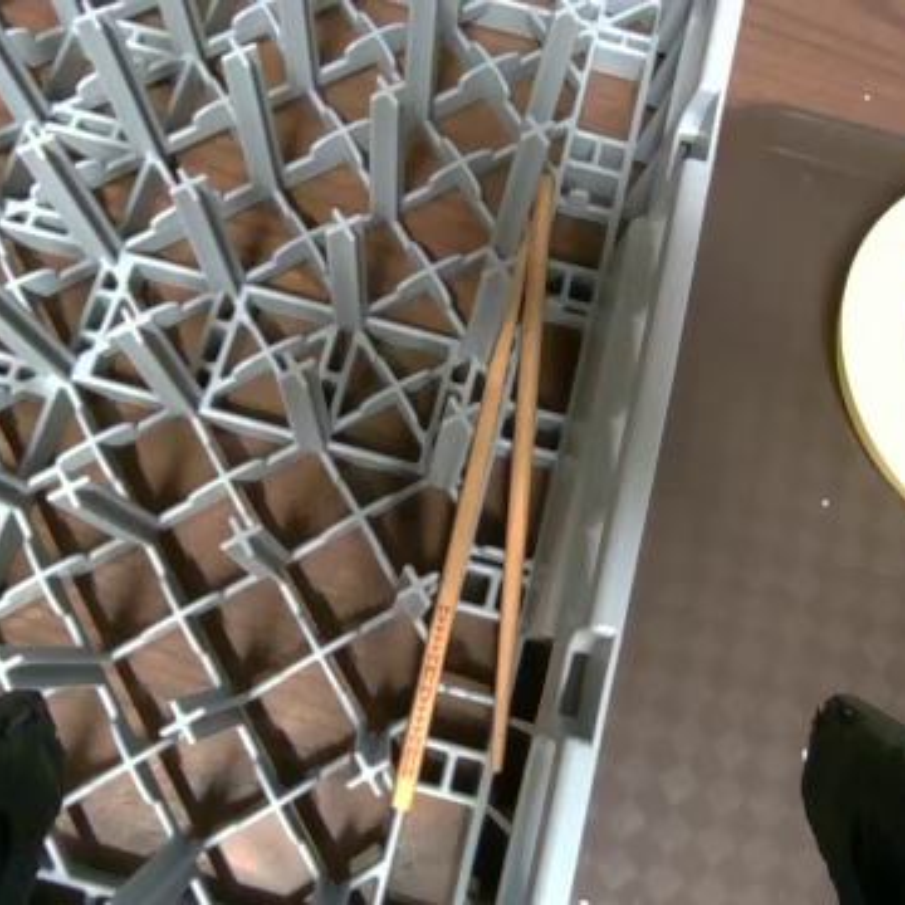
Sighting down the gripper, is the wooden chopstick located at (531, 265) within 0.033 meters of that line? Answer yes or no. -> no
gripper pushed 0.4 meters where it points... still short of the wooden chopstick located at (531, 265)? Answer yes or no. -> no
